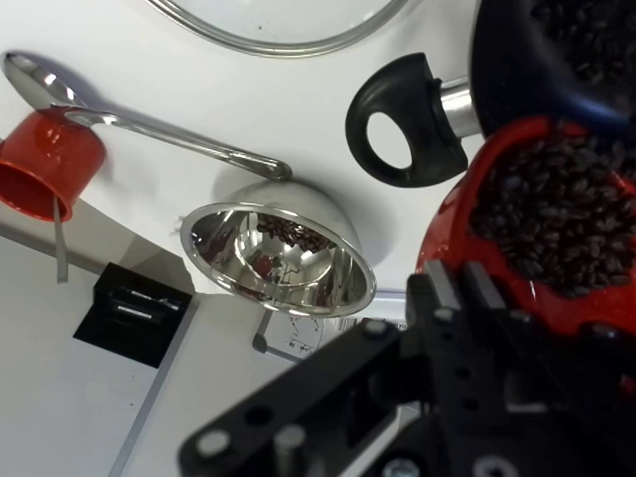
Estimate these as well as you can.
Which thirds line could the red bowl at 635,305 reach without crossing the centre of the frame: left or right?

right

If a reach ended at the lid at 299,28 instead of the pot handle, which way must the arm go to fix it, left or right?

right

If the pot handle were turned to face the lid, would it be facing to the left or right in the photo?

left

